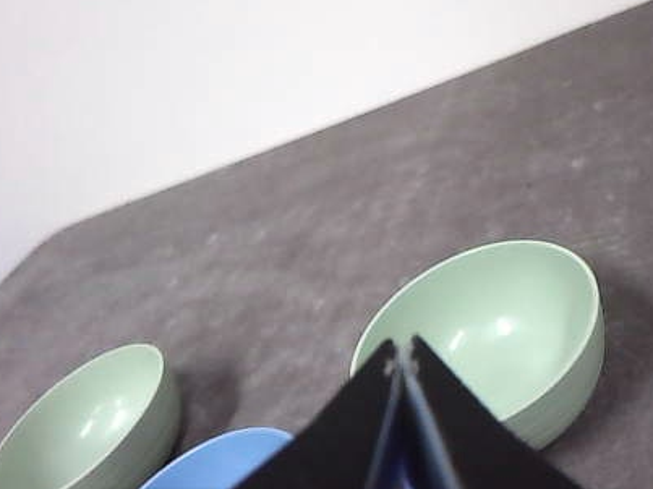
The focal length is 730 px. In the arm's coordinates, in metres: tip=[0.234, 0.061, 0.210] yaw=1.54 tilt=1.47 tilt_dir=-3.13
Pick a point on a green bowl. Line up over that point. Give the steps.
Green bowl: pixel (511, 314)
Spot straight below the gripper: below the picture
Offset right in the picture ≈ -0.008 m
Offset up in the picture ≈ 0.243 m
Picture right, in the arm's axes = (cos(yaw), sin(yaw)) = (cos(1.54), sin(1.54)) = (0.031, 1.000)
Picture up, in the arm's axes = (-sin(yaw), cos(yaw)) = (-1.000, 0.031)
Move = offset right * picture right + offset up * picture up = -0.008 * (0.031, 1.000) + 0.243 * (-1.000, 0.031) = (-0.243, 0.000) m
Goal = tip + move = (0.234, 0.061) + (-0.243, 0.000) = (-0.009, 0.061) m
Length of the move = sqrt((-0.243)^2 + 0.000^2) = 0.243 m
Lined up already (within 0.02 m)? 0.243 >= 0.02, so no
